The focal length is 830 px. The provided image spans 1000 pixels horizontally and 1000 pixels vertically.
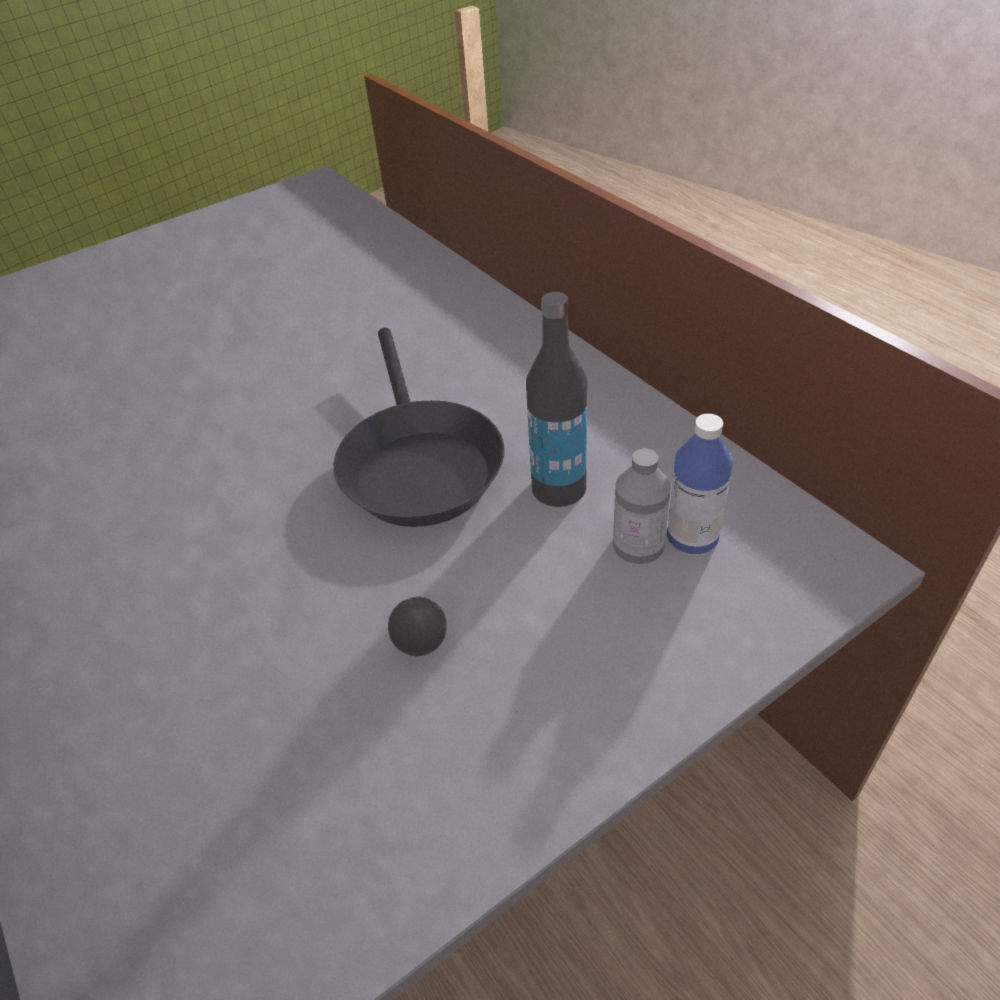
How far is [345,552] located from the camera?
3.591ft

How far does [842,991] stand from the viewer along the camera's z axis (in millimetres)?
1398

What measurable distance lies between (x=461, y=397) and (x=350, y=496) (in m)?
0.290

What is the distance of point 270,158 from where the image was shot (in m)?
3.227

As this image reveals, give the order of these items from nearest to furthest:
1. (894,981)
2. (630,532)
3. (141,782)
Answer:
1. (141,782)
2. (630,532)
3. (894,981)

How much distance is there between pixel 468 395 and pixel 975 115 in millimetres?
2344

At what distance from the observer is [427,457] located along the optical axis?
1.209 m

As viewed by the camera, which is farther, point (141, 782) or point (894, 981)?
point (894, 981)

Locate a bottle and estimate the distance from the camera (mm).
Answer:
[641,509], 976 mm

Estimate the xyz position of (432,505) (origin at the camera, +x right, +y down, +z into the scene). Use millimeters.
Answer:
(-93, 8, 1139)

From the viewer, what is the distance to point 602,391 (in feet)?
4.250

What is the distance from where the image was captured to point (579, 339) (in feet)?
4.585

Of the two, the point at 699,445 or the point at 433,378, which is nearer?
the point at 699,445

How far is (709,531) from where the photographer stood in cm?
102.4

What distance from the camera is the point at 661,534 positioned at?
1.021 metres

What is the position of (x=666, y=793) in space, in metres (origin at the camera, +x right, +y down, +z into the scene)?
(0.334, 0.589, 1.659)

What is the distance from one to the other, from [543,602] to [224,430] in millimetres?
604

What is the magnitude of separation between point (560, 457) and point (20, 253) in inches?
96.64
